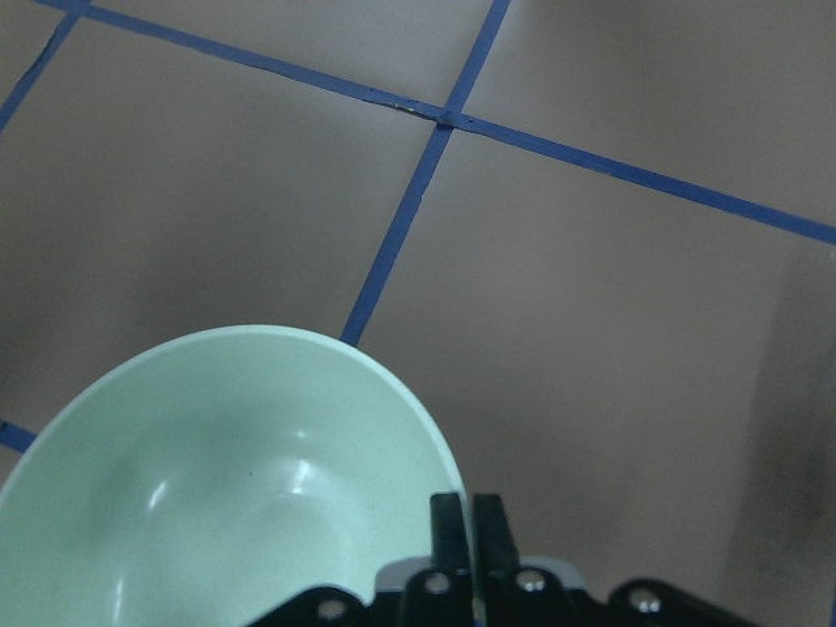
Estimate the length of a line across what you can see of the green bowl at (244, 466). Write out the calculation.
Real span ~ 12.8 cm
Opposite edges: (12, 476), (459, 476)
Span in the image = 459 - 12 = 447 px
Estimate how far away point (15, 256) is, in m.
0.32
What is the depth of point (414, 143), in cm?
33.8
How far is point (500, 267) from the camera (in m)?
0.31
